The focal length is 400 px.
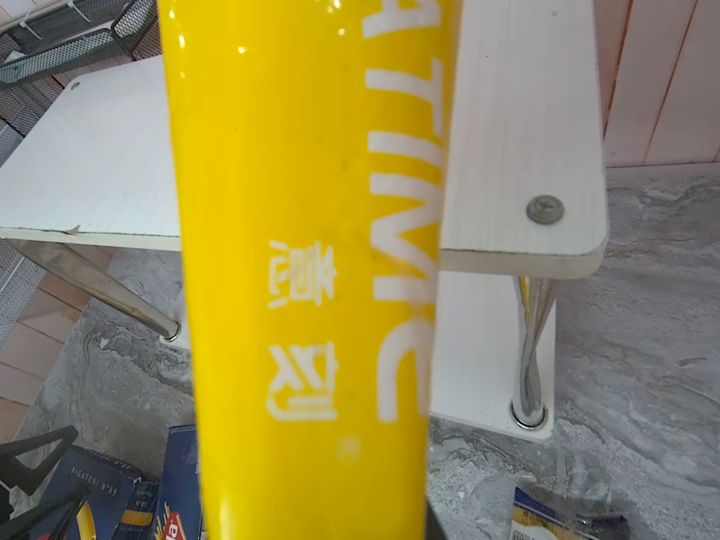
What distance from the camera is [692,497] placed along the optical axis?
394 mm

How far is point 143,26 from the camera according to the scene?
0.387m

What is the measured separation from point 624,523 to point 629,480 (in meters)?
0.038

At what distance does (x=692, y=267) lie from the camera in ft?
1.561

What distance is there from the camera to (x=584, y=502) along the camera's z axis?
1.347 ft

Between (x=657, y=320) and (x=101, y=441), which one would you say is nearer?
(x=657, y=320)

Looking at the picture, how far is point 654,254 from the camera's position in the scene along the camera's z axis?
0.493 meters

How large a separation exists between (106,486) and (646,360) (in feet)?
2.033

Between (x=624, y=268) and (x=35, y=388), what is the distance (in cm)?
99.5

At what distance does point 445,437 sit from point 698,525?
20.7 cm

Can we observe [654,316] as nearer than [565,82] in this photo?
No

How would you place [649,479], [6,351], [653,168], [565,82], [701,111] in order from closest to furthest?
1. [565,82]
2. [649,479]
3. [701,111]
4. [653,168]
5. [6,351]

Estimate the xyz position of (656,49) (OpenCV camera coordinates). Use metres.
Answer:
(0.310, -0.221, 0.443)

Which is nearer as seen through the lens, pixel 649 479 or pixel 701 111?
pixel 649 479

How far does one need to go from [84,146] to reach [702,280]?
62.9 cm

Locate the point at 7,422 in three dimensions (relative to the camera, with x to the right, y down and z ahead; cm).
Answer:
(-65.9, 26.6, 69.2)

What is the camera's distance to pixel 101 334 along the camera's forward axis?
696 millimetres

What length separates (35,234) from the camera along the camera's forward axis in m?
0.284

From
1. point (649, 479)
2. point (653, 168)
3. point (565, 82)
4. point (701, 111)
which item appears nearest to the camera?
point (565, 82)

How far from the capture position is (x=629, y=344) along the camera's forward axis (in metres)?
0.458

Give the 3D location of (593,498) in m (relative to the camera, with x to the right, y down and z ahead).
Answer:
(0.210, 0.193, 0.411)

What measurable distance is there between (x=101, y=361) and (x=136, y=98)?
514 mm

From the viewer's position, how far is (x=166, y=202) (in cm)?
23.9
